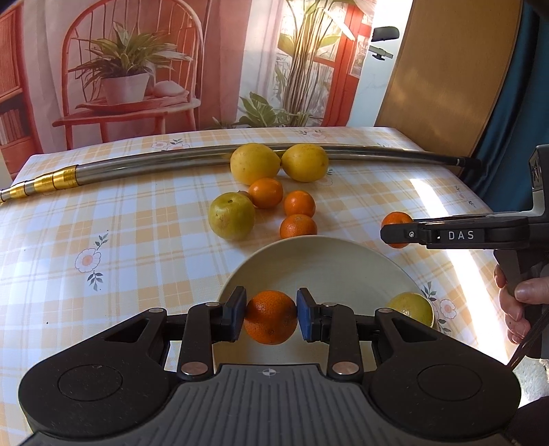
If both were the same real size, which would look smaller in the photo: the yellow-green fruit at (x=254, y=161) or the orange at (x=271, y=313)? The yellow-green fruit
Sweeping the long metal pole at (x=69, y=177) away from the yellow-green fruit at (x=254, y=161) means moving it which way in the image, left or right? Left
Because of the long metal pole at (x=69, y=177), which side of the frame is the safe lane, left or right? Right
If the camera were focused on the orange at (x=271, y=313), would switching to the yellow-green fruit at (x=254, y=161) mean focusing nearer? No
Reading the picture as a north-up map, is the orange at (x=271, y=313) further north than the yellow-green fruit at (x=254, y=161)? No
